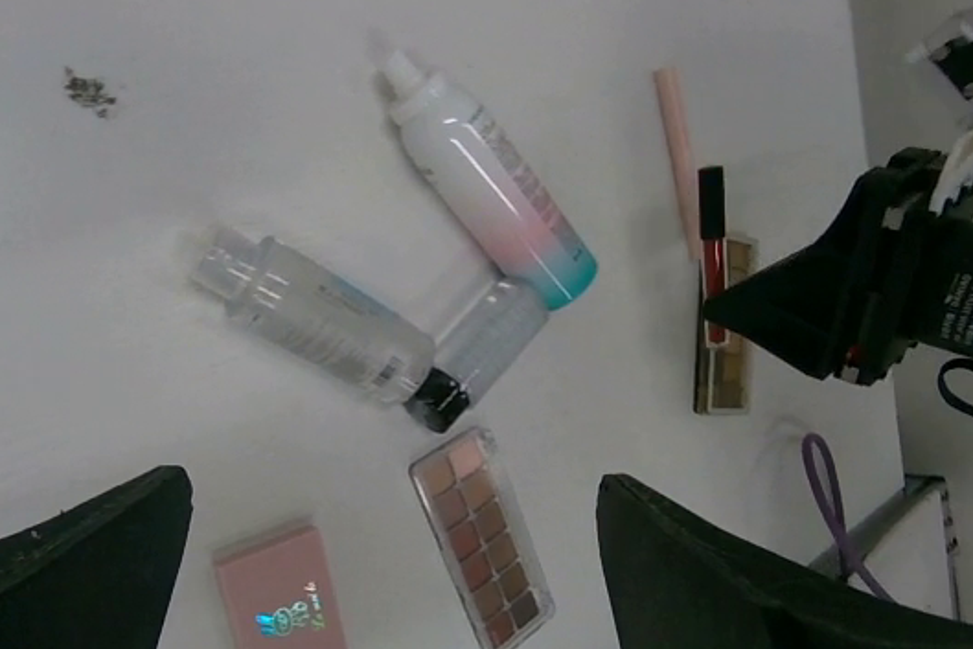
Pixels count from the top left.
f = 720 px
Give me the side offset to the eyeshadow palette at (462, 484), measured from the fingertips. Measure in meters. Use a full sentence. For the fingers to line up with the eyeshadow palette at (462, 484), the hand should shift 0.031 m to the right.
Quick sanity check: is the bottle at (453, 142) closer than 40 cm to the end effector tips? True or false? True
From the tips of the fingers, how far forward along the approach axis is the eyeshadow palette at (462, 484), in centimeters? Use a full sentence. The approach depth from the fingertips to the eyeshadow palette at (462, 484) is about 13.7 cm.
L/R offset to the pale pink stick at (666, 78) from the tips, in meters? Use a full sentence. The lateral move that lines the hand up with the pale pink stick at (666, 78) is 0.167 m to the right.
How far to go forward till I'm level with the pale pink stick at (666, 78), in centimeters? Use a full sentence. In the gripper's forward direction, the gap from the tips to the pale pink stick at (666, 78) measures 37.8 cm.
